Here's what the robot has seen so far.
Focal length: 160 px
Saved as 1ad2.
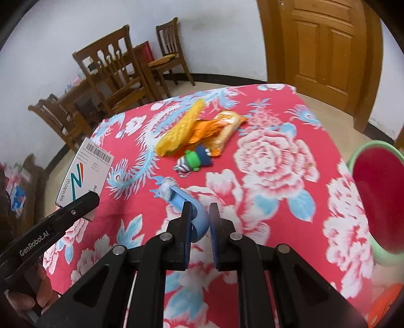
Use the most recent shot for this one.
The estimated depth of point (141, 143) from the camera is 28.0 cm.
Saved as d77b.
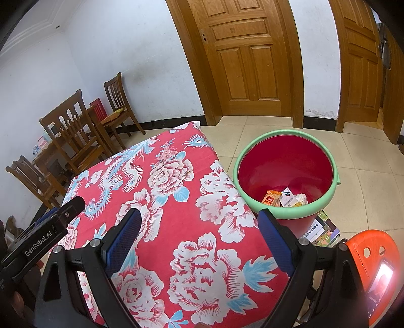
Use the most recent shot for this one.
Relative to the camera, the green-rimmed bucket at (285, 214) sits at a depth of 22.0 cm.
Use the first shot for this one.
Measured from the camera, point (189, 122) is 18.5 cm away.
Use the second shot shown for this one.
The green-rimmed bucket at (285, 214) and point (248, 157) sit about 20.1 cm from each other.
